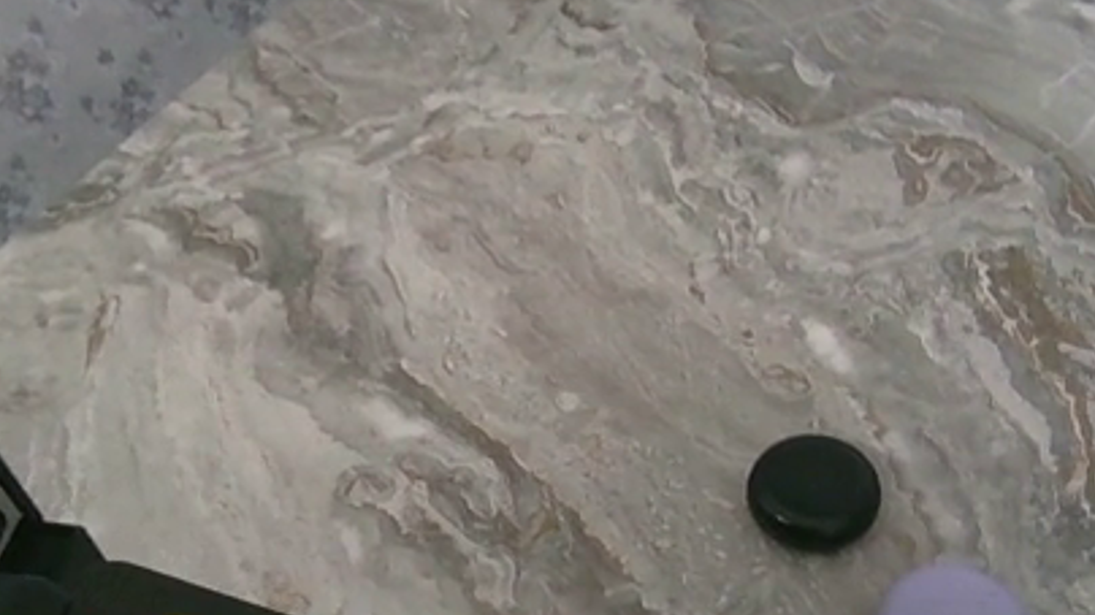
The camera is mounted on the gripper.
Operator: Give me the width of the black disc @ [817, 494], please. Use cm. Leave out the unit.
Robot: 5.0
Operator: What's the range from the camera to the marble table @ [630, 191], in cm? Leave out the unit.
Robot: 53.8
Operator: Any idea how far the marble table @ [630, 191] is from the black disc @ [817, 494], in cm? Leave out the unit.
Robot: 20.4
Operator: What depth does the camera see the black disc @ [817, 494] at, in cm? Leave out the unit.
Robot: 40.3
